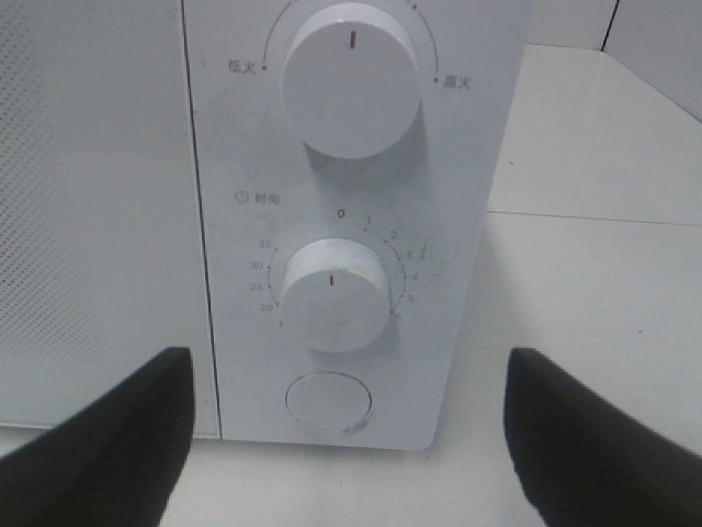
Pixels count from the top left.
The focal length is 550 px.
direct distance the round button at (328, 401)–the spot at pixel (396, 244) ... 0.08m
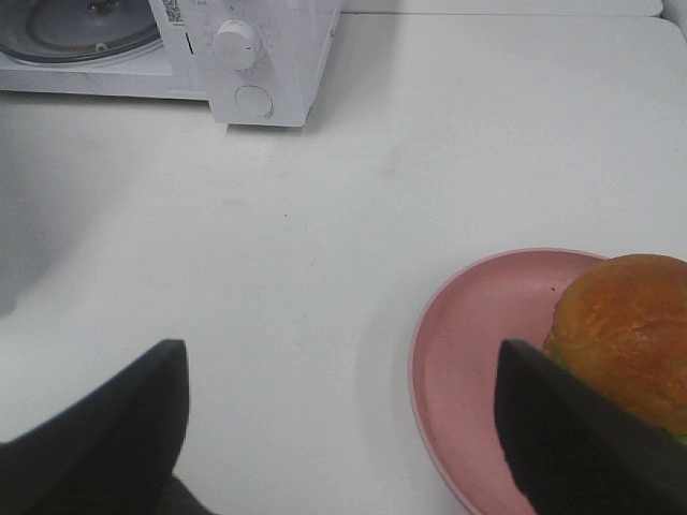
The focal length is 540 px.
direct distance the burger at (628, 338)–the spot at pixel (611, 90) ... 0.36m
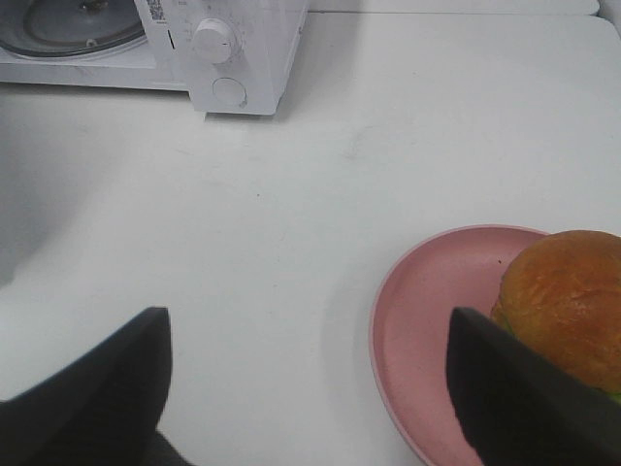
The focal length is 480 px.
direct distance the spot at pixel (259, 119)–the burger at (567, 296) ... 0.37m
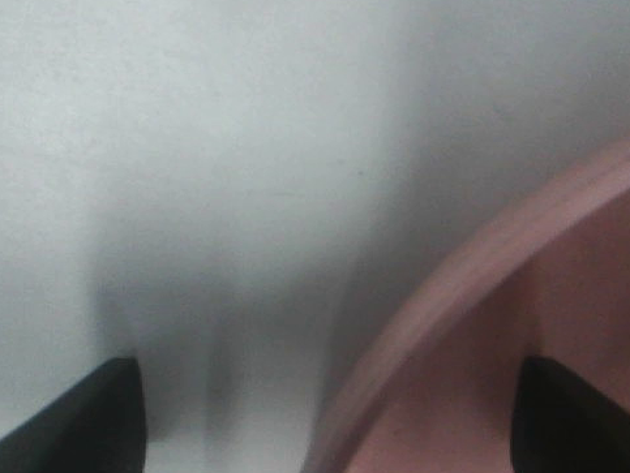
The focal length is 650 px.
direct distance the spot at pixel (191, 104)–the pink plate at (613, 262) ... 0.08m
